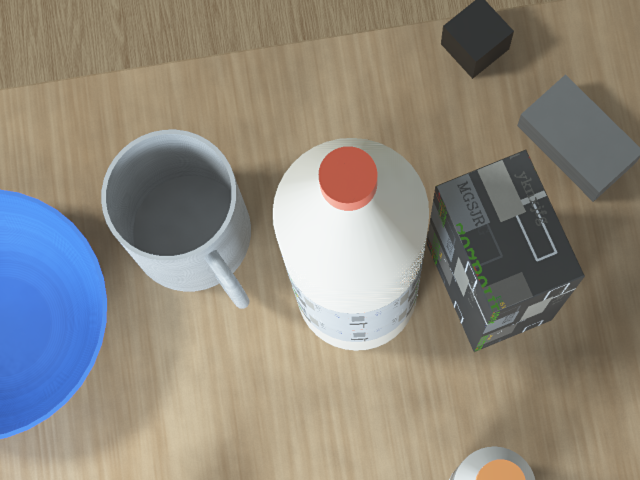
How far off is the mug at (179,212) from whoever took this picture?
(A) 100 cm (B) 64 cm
A

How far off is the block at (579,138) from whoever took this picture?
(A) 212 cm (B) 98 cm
B

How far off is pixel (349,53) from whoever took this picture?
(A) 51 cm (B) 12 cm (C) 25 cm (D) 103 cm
D

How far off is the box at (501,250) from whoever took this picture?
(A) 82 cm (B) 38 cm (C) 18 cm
A

